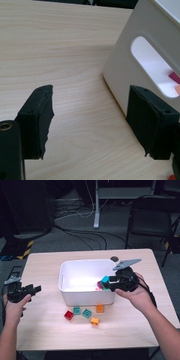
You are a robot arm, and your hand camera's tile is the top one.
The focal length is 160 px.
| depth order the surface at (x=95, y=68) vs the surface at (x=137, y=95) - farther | the surface at (x=95, y=68) |
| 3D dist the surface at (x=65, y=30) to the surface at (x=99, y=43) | 0.079 metres |
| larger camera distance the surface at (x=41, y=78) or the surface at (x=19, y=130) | the surface at (x=41, y=78) |
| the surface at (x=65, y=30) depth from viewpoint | 0.349 metres |
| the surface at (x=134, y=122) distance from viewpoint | 0.096 metres |
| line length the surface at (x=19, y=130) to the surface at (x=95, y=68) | 0.251 metres |
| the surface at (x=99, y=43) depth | 0.361 metres |
